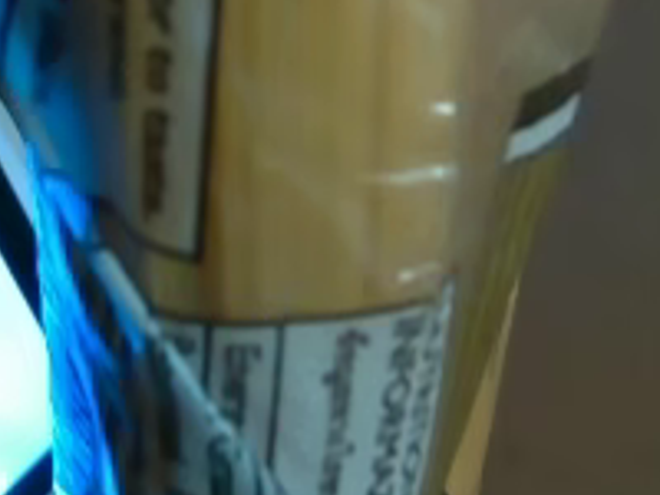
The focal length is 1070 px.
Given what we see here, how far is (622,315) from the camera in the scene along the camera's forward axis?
0.708ft

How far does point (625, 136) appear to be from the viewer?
20.0 centimetres

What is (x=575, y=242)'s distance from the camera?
21.3 centimetres

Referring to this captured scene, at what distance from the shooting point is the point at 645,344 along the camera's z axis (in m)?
0.22

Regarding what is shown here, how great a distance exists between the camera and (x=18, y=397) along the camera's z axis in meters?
0.18

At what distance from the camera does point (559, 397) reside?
0.753ft

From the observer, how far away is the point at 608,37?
19.3cm

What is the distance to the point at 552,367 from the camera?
227 millimetres
